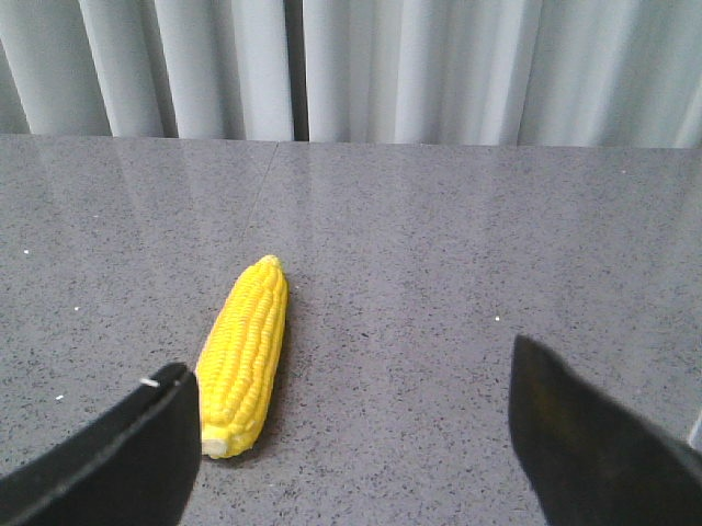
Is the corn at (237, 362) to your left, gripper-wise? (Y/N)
Y
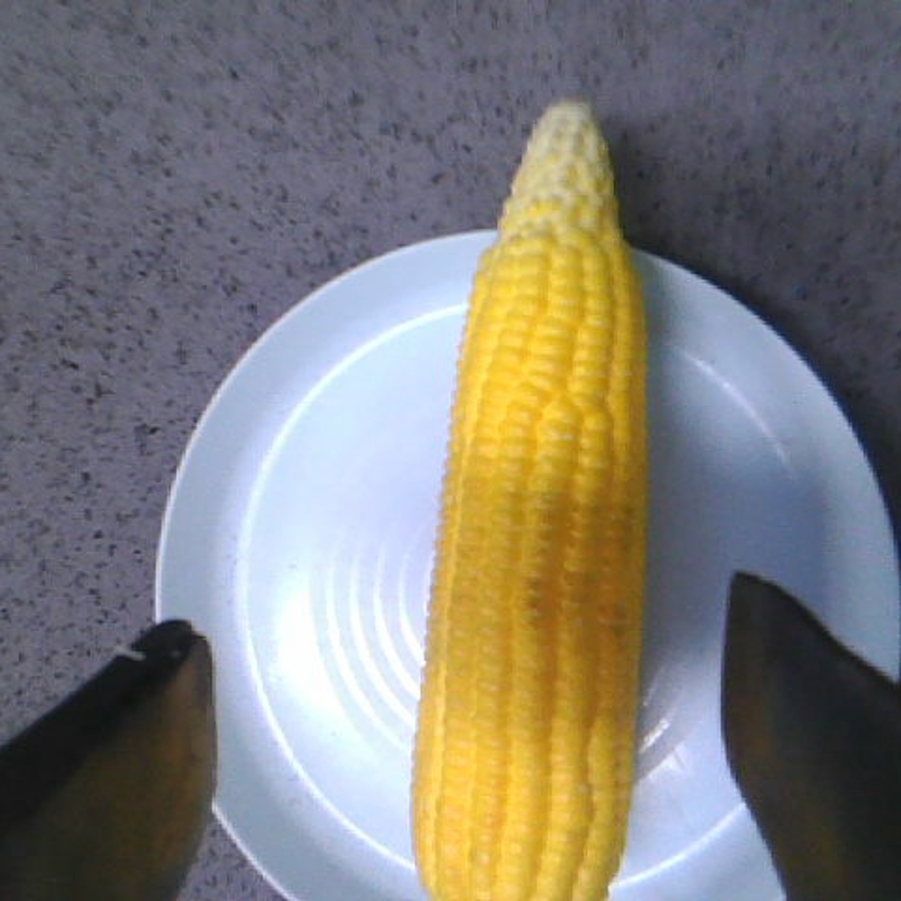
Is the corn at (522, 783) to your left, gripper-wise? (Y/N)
N
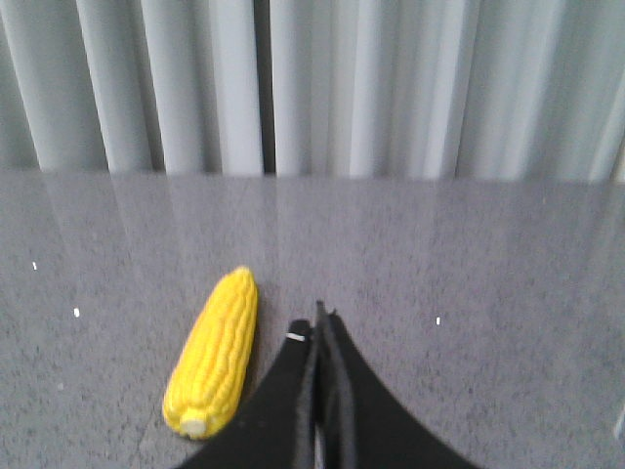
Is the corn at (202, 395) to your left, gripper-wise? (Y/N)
Y
